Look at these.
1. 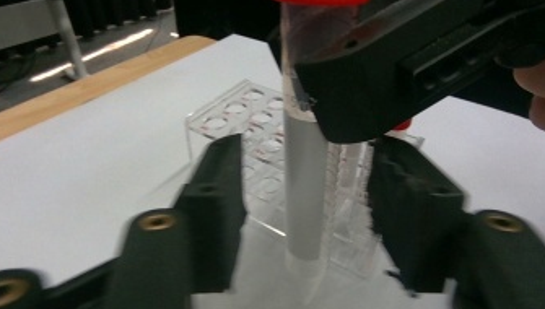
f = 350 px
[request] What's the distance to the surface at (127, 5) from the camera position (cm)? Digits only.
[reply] 222.0
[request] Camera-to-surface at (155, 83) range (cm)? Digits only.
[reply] 44.9
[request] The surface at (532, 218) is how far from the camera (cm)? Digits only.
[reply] 28.4
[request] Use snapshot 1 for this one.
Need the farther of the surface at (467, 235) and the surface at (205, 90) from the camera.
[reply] surface at (205, 90)
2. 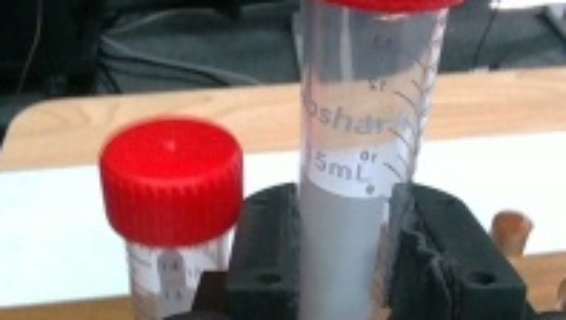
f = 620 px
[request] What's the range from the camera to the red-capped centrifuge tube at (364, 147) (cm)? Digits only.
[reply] 7.6
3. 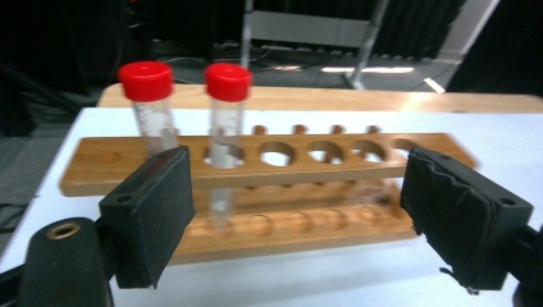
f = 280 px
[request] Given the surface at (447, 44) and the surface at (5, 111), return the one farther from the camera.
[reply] surface at (447, 44)
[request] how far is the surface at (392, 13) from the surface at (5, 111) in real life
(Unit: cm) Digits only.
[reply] 230.3
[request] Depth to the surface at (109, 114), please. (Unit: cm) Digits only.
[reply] 29.9
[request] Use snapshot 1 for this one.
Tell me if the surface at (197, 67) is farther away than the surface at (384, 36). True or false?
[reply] True.
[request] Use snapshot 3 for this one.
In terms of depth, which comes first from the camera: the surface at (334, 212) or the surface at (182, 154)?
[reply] surface at (182, 154)
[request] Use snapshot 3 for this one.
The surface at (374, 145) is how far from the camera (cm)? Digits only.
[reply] 18.3
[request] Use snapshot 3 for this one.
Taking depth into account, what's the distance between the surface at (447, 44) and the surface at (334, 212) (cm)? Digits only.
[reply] 276.9
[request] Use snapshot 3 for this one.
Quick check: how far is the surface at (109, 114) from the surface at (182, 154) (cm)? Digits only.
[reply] 25.7
